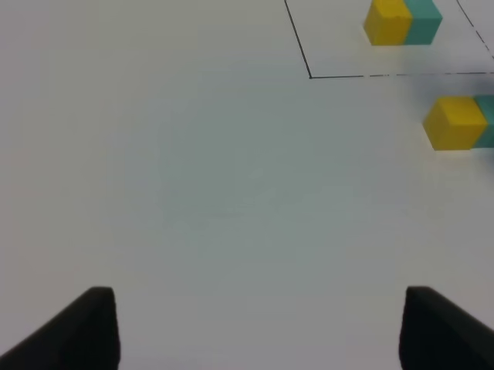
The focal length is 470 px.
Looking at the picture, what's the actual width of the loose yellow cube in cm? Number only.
6.1
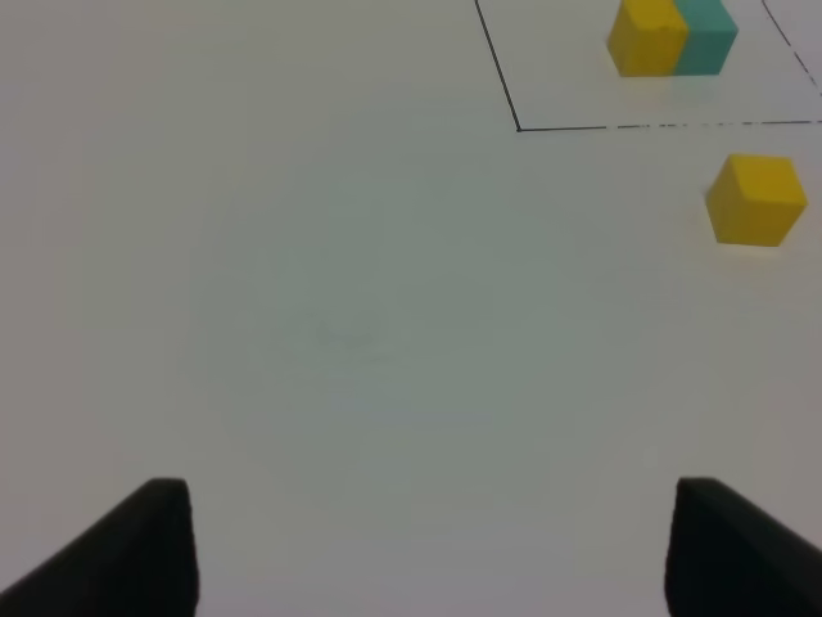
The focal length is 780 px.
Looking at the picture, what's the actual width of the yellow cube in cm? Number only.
6.1
